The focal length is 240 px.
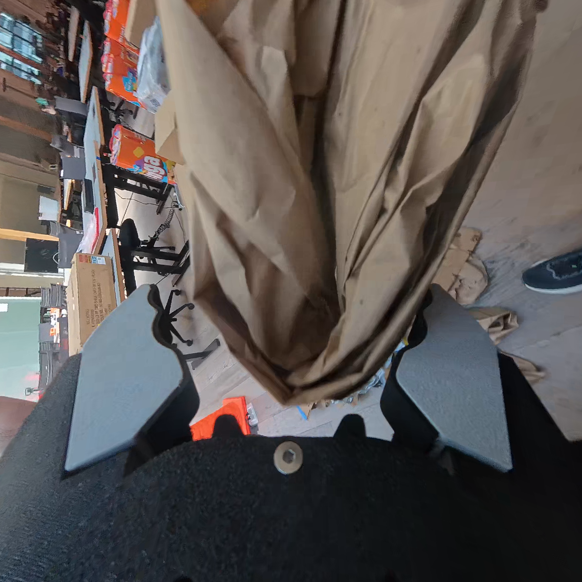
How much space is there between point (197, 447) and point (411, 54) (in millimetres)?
123

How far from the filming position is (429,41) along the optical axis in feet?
0.236

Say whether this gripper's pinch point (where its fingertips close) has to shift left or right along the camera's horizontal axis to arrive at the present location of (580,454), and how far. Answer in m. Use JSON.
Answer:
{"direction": "right", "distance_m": 0.534}

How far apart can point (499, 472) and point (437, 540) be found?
2.3cm

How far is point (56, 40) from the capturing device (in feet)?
14.231

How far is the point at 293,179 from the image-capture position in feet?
0.289

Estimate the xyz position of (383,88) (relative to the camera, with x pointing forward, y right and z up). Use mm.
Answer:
(80, 30, 67)

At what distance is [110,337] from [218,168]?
70 millimetres

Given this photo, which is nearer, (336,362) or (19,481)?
(19,481)

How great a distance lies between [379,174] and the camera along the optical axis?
81mm

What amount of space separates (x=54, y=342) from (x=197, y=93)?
4061 millimetres

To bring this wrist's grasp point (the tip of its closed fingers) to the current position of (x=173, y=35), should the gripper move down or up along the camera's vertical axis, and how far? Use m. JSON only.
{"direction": "up", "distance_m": 0.071}

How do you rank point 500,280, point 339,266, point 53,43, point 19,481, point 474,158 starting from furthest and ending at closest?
point 53,43, point 500,280, point 339,266, point 474,158, point 19,481

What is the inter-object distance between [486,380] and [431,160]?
0.067 m

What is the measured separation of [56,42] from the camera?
434.5cm

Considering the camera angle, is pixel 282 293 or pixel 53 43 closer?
pixel 282 293

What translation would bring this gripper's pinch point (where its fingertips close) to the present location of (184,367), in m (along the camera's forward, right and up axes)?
(-0.071, -0.031, -0.032)

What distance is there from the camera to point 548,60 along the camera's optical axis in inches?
34.21

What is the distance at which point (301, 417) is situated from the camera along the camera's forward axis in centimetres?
157.2

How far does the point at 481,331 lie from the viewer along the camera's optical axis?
8.7cm

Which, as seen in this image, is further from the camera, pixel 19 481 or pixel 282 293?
pixel 282 293

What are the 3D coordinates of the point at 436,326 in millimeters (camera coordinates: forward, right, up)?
(89, 53, -13)

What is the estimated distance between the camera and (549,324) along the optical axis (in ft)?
2.773

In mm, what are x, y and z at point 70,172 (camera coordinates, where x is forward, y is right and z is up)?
(3099, -2802, 1510)

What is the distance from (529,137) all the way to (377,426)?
1364 mm

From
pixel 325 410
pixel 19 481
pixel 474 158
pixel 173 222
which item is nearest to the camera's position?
pixel 19 481

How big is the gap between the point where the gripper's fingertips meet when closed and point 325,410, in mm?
1493
